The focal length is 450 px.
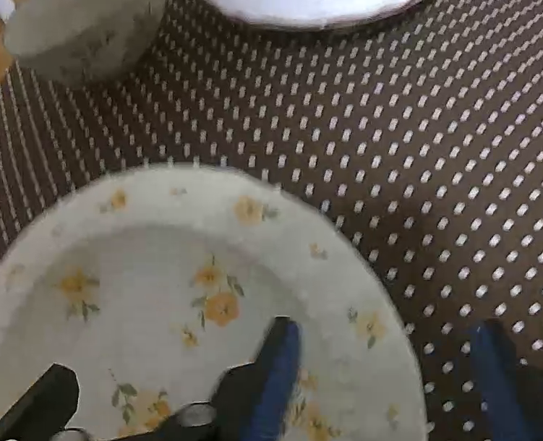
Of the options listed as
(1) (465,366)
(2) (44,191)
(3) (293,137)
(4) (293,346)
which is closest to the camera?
(4) (293,346)

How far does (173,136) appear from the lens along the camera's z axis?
256mm

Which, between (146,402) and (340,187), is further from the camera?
(340,187)

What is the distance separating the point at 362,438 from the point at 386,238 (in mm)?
98

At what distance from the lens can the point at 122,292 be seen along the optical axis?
0.611 ft

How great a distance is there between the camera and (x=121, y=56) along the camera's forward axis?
25.4 centimetres

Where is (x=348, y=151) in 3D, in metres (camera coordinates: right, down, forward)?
(0.039, -0.036, 0.226)

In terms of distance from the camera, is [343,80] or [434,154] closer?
[434,154]

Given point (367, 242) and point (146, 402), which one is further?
point (367, 242)

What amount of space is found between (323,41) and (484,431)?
0.795ft

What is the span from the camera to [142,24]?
0.807ft

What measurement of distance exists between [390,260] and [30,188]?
0.230m

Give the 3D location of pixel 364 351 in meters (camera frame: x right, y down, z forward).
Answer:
(0.029, 0.043, 0.140)

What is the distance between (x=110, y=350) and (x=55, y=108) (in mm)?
196

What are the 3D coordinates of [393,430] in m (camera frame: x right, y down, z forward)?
(0.035, 0.067, 0.125)

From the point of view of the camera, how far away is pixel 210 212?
17.6 cm

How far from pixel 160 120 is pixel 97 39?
0.065 metres

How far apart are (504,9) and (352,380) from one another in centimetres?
27.8

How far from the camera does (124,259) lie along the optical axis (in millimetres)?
186

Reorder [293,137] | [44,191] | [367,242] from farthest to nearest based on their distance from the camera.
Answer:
[44,191], [293,137], [367,242]

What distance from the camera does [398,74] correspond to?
0.247 m

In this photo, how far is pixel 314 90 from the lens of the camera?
0.252 metres

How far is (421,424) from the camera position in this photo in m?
0.126
